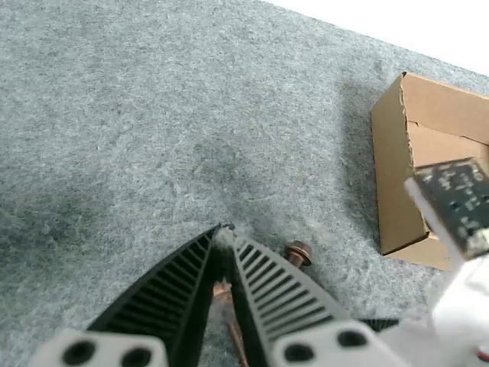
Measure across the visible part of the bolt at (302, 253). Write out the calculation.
Real size ≈ 1.7 cm
Edge pixels: (286, 253), (311, 253)
Size in pixels = 311 − 286 = 25 px
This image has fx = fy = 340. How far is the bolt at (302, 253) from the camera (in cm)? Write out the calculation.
Depth = focal length × real size / size in pixels = 340 × 1.7 / 25 = 23.1 cm
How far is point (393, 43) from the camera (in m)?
0.398
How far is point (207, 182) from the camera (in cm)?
25.2
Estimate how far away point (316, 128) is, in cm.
30.6
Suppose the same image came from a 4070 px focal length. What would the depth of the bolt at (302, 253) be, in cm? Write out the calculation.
Depth = focal length × real size / size in pixels = 4070 × 1.7 / 25 = 276.8 cm
